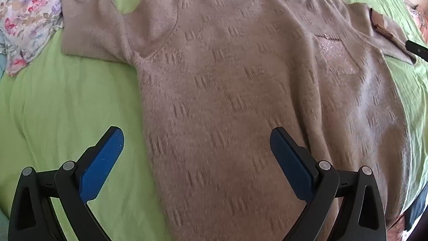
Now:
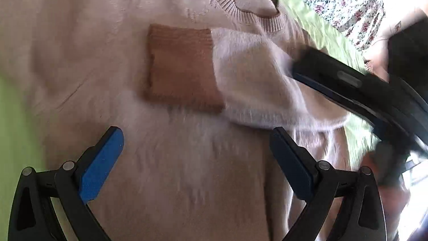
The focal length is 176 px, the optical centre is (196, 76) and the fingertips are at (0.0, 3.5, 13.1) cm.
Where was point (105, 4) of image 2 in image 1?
[163, 11]
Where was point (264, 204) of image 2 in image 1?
[294, 111]
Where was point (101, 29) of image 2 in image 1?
[165, 24]
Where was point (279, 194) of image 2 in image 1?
[305, 100]
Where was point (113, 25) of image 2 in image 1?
[172, 20]
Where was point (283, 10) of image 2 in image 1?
out of view
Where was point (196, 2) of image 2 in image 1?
out of view
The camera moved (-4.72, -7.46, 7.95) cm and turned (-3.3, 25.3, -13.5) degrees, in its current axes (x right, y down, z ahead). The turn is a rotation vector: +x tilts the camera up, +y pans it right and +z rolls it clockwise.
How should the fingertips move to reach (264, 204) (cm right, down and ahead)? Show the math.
Match in image 1: (294, 111)
Lens distortion: too large to triangulate
Depth by eye: about 12.2 cm
Right of the camera: about 6.2 cm
Down from the camera: about 11.9 cm
Offset = (right, down, depth) - fingertips = (6.2, 11.9, 12.2) - (0.0, 3.5, 13.1) = (6.2, 8.4, -0.9) cm
Between the fingers? no
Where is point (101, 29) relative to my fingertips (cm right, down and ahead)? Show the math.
Match in image 1: (165, 24)
Lens distortion: significant, but it mostly cancels in the depth
With the camera's turn undone = (165, 24) rotated by (3.3, -25.3, 13.5) degrees = (89, -16)
Shift in y = -16 - 29 = -45 px
Pixels from centre = -16 - 76 = -92 px
Depth = (focal length * move down - pixels from centre * move ahead) / shift = (176 * (-7.46) - (-92) * 7.95) / (-45) = (-1312.96 - (-731.4)) / (-45) = -581.56 / (-45) = 12.9 cm
Right of the camera: about -8.1 cm
Down from the camera: about -4.0 cm
Offset = (right, down, depth) - fingertips = (-8.1, -4.0, 12.9) - (0.0, 3.5, 13.1) = (-8.1, -7.5, -0.2) cm
Between the fingers? no
